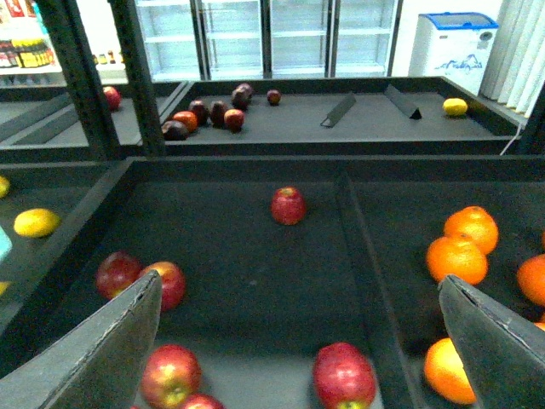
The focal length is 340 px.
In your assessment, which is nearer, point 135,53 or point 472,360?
point 472,360

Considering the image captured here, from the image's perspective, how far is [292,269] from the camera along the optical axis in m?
0.677

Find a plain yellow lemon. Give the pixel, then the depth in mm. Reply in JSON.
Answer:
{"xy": [36, 222], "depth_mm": 761}

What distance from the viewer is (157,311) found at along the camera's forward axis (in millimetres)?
98

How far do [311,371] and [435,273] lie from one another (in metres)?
0.284

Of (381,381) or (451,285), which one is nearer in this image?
(451,285)

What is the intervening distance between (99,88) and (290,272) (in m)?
0.718

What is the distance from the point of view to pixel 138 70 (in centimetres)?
85.6

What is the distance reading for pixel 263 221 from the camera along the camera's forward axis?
80.9cm

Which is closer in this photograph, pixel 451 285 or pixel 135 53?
pixel 451 285

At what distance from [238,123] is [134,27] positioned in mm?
486

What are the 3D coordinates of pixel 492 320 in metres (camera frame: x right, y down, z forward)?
(0.051, 0.026, 0.079)

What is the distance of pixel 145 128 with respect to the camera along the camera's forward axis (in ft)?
3.088

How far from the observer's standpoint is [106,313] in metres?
0.079

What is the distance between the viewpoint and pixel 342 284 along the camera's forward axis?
0.641m

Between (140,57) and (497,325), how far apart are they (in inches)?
37.02

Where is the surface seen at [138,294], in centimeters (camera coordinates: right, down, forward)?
(-3.4, 2.1, 8.5)

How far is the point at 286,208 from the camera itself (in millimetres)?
761
